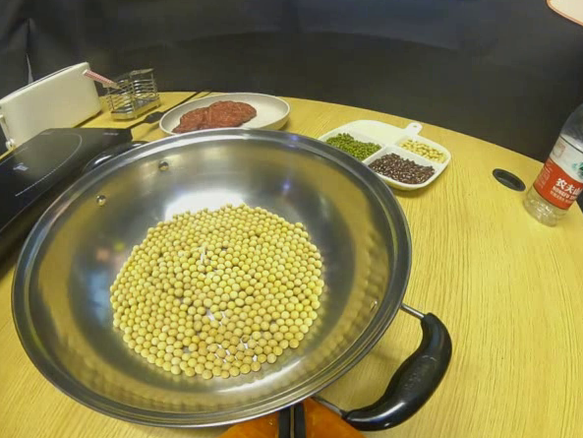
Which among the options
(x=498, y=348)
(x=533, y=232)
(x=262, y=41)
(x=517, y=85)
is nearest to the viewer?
(x=498, y=348)

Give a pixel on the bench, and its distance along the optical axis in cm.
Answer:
(527, 331), 20.5 cm

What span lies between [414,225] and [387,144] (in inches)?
6.64

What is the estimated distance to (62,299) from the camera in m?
0.175

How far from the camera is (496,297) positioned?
0.236m

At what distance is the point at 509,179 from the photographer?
16.08 inches

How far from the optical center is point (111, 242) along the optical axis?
235 mm

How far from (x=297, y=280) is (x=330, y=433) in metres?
0.133

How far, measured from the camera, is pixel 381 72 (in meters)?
0.541

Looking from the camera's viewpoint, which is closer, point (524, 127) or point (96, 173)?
point (96, 173)

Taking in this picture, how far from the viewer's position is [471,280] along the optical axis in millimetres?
254

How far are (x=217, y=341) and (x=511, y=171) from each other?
0.515 m

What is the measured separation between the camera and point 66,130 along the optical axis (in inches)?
16.54

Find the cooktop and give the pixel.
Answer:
[5,198]

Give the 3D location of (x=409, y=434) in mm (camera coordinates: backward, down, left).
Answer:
(-147, 152, -77)

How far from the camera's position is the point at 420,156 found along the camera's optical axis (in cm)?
41.4

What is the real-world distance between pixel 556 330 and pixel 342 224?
0.778 feet

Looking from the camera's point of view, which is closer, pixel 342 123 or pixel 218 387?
pixel 218 387

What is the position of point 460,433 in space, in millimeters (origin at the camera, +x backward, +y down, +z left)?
(-143, 157, -116)

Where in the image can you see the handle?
(406, 380)
